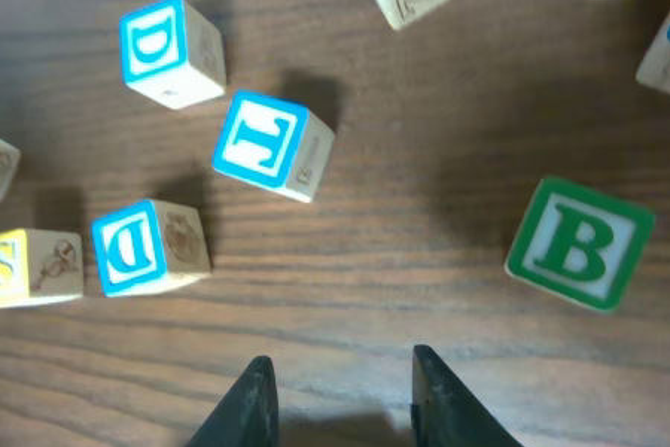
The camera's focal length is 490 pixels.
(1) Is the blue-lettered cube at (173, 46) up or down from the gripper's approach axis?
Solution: up
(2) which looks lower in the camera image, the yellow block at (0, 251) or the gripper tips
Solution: the gripper tips
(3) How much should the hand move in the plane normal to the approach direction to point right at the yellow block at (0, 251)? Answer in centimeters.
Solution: 14.0 cm left, then 2.6 cm down
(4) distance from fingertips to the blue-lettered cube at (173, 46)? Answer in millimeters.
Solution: 147 mm
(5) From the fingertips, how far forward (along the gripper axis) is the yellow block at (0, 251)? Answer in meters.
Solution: 0.106 m
